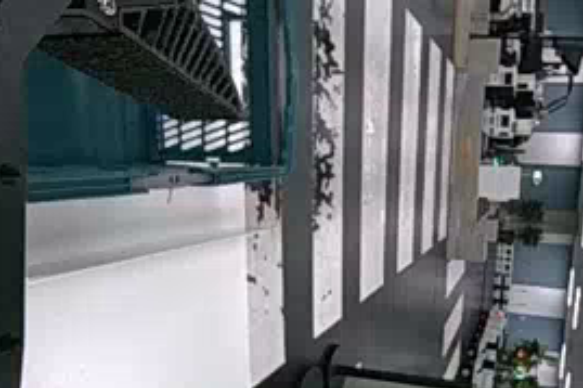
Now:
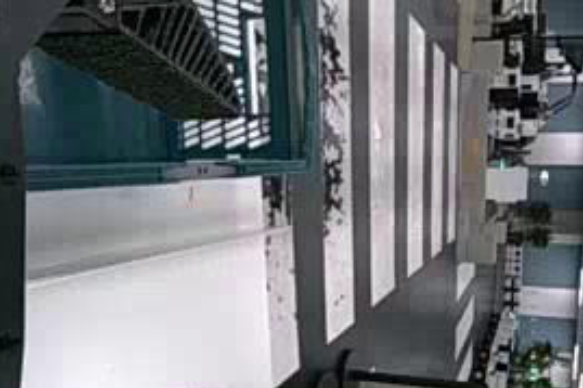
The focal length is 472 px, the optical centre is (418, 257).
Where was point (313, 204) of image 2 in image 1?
[303, 198]
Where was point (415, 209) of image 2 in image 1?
[406, 205]
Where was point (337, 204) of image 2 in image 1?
[327, 199]
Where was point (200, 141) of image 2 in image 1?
[180, 143]
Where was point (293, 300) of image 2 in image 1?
[280, 293]
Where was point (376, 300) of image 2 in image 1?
[364, 295]
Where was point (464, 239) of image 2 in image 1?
[455, 236]
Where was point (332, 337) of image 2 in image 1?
[319, 331]
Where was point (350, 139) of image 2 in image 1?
[342, 133]
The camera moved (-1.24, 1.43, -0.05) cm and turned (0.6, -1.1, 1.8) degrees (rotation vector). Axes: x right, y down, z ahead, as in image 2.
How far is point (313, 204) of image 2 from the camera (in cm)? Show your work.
Match in image 1: (303, 198)
Lens distortion: small
Corrected for the turn = (303, 198) rotated by (-0.6, 1.1, -1.8) degrees = (311, 207)
Shift in y = 207 − 204 = 3 px, too small to triangulate
Depth ≈ 243.5 cm
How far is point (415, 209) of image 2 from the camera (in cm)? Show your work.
Match in image 1: (406, 205)
Lens distortion: small
Corrected for the turn = (406, 205) rotated by (-0.6, 1.1, -1.8) degrees = (414, 210)
Shift in x = 414 − 415 = -1 px, too small to triangulate
Depth ≈ 436.8 cm
